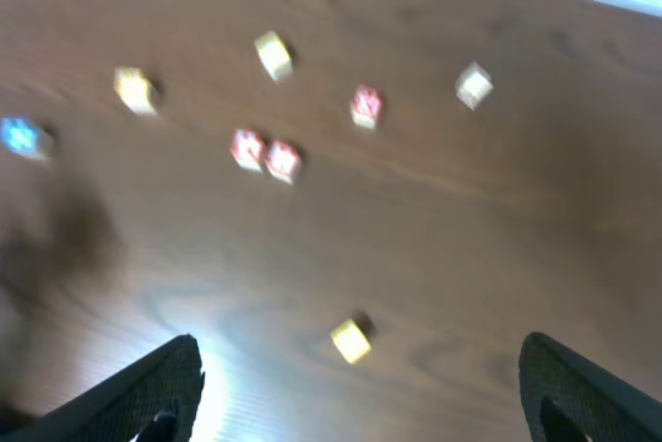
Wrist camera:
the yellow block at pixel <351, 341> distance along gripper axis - 27.7 cm
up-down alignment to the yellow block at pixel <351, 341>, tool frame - down: 23.9 cm
